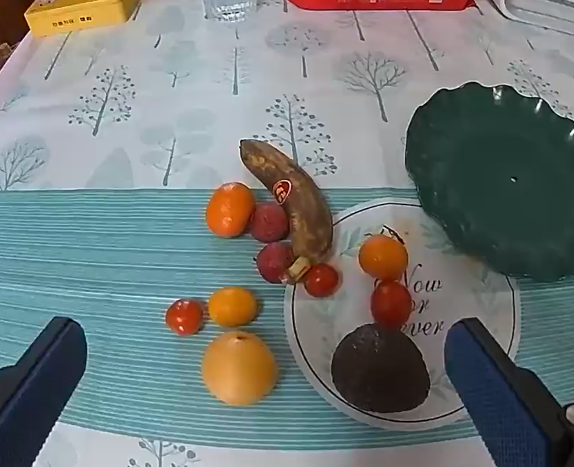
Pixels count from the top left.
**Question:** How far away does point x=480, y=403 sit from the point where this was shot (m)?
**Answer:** 0.094 m.

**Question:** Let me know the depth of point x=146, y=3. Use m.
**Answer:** 0.598 m.

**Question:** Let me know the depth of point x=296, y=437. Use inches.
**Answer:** 11.4 in.

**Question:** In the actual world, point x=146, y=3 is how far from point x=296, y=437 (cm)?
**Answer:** 64.9 cm.

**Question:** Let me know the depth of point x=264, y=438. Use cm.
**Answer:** 29.0 cm.

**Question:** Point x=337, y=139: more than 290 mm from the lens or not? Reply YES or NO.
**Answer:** YES.

